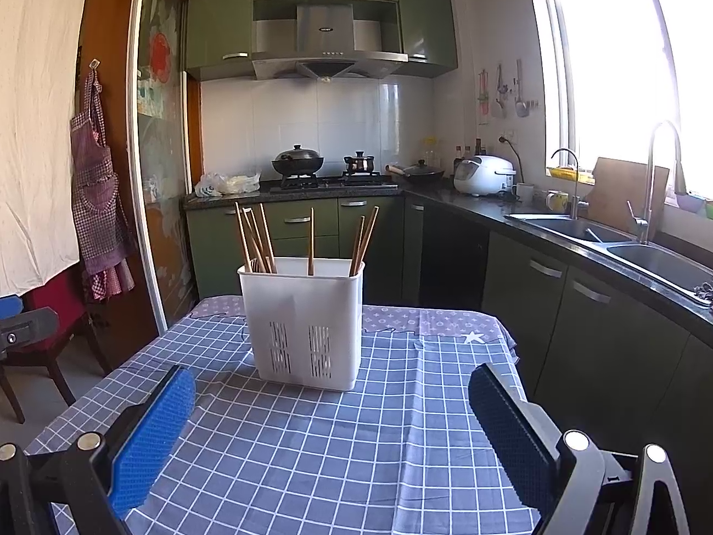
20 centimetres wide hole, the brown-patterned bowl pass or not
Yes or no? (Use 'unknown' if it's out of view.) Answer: unknown
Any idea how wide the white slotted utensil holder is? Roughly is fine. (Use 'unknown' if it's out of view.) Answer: Around 14 centimetres.
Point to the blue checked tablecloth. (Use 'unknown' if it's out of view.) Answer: (331, 464)
